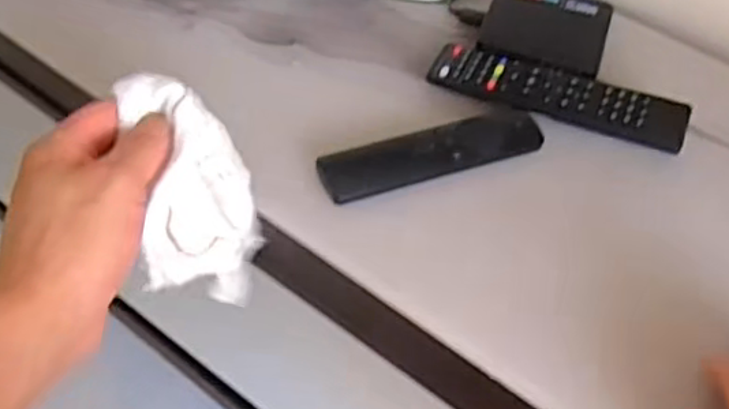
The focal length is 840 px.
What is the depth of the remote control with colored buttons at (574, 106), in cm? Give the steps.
Endpoints: (435, 60), (686, 132)
Actual span ≈ 17.7 cm
Span in the image = √((686 - 435)² + (132 - 60)²) = 261 px
Distance = focal length · actual span / span in the image = 840 · 17.7 / 261 = 57.0 cm
